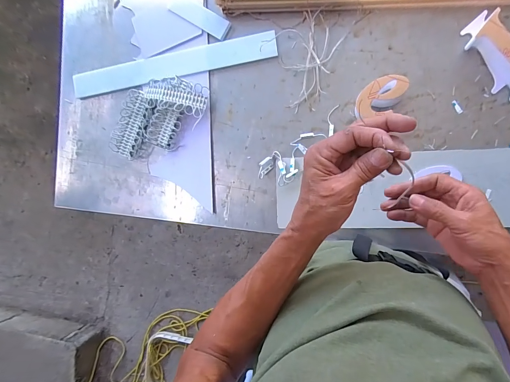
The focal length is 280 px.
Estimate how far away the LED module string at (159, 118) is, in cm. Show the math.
Edge pixels: (120, 113), (203, 113)
Physical span ≈ 17.2 cm
Span in the image = 203 − 120 = 83 px
Distance = focal length × physical span / span in the image = 280 × 17.2 / 83 = 58.0 cm
